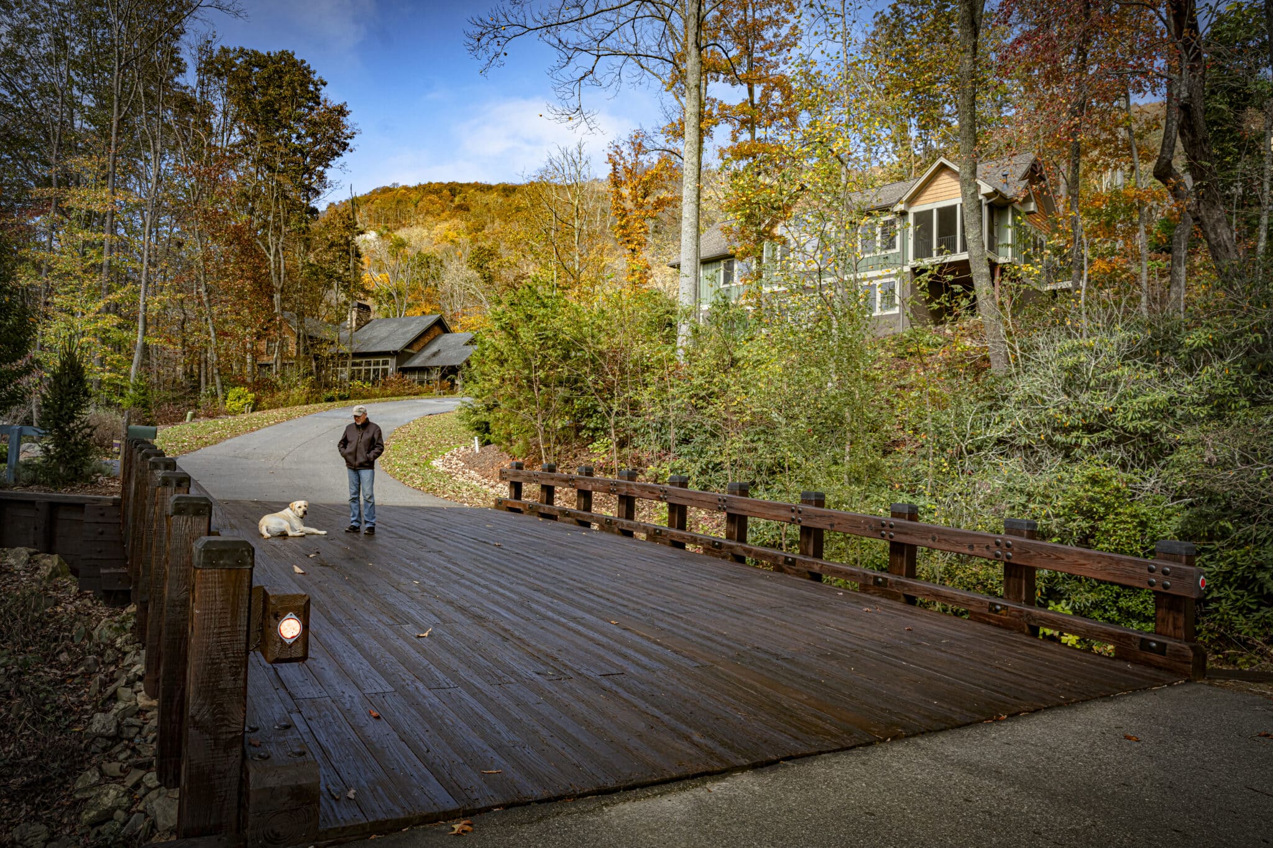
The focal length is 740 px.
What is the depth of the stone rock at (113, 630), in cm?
667.6
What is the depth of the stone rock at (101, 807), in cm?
336.7
